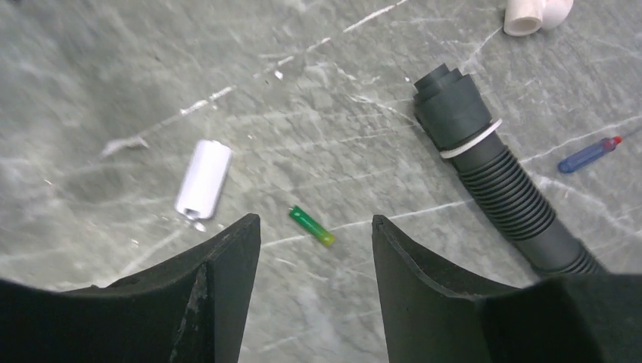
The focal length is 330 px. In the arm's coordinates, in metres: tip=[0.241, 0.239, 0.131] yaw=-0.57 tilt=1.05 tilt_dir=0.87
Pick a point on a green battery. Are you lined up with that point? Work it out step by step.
Green battery: at (300, 215)
Going straight down, the gripper lands at: (287, 227)
Error right in the image ≈ 0.009 m
Error up in the image ≈ 0.008 m
Image right, in the arm's axes = (cos(yaw), sin(yaw)) = (cos(-0.57), sin(-0.57)) = (0.842, -0.540)
Image up, in the arm's axes = (-sin(yaw), cos(yaw)) = (0.540, 0.842)
Move = error right × image right + error up × image up = 0.009 × (0.842, -0.540) + 0.008 × (0.540, 0.842) = (0.012, 0.002) m
Target = tip + move = (0.241, 0.239) + (0.012, 0.002) = (0.253, 0.241) m
Distance to move = √(0.012² + 0.002²) = 0.012 m
Lined up (within 0.02 m)? 0.012 < 0.02, so yes
